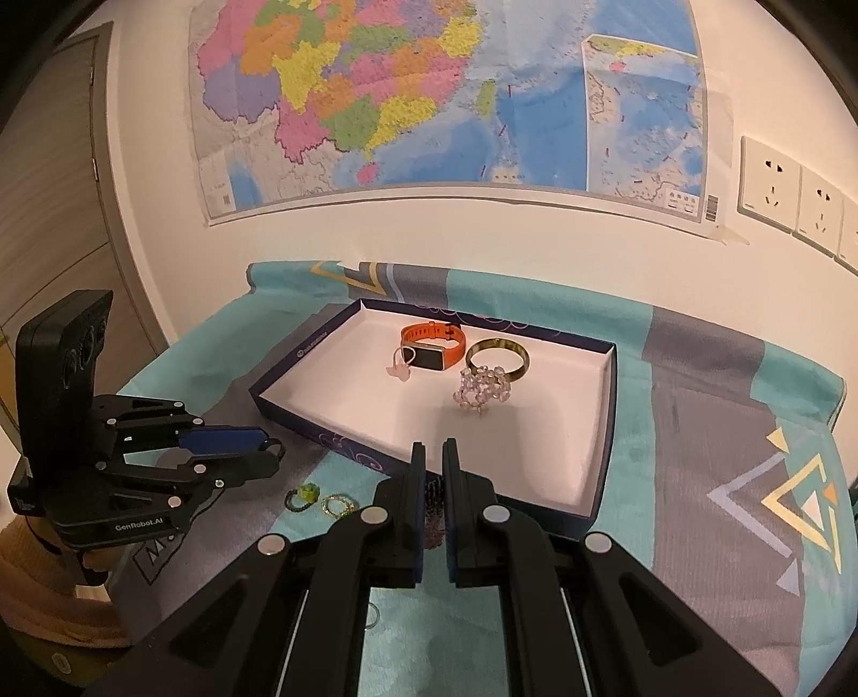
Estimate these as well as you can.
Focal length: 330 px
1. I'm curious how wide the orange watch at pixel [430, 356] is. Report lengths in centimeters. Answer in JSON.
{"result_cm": 6}
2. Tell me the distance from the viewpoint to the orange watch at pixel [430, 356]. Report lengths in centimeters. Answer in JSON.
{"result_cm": 31}
